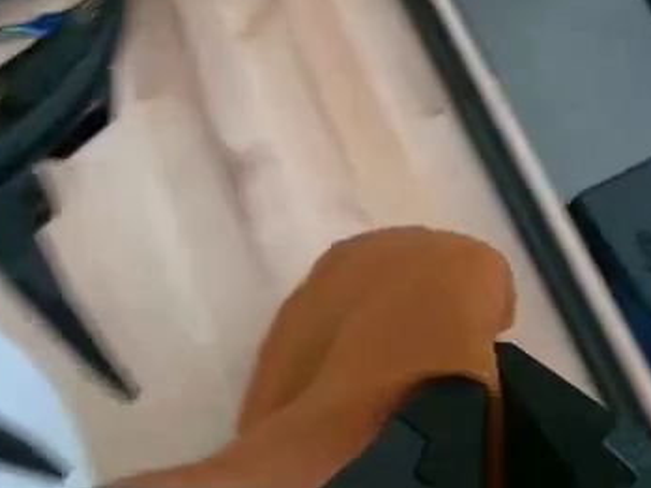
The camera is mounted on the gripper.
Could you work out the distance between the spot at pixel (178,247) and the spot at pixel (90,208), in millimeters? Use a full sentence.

The straight-line distance between the spot at pixel (178,247) and the spot at pixel (90,208) is 68 millimeters.

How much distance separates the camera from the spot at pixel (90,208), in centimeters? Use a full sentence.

The spot at pixel (90,208) is at a depth of 45.1 centimeters.

